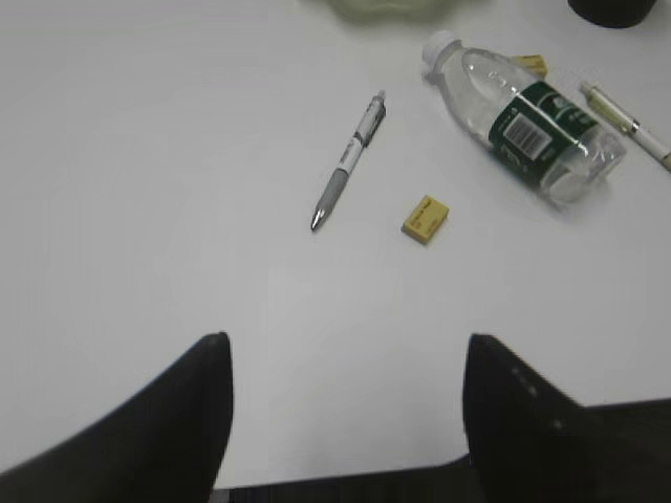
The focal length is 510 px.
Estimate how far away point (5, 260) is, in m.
0.36
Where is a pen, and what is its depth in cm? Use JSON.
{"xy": [375, 110], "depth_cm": 42.4}
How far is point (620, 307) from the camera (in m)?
0.35
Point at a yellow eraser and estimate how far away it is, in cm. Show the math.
Pixel: (430, 214)
Endpoints: (412, 237), (439, 202)
Size in pixels = √((439 - 412)² + (237 - 202)²) = 44 px
True size ≈ 3.4 cm
Distance = focal length × true size / size in pixels = 510 × 3.4 / 44 = 39.4 cm
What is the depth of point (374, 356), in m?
0.34
